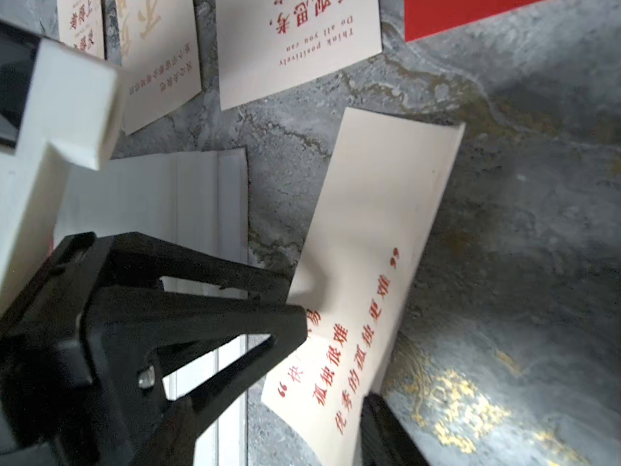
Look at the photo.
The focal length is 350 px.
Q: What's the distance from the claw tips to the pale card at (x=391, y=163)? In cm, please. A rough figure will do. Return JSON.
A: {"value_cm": 9}
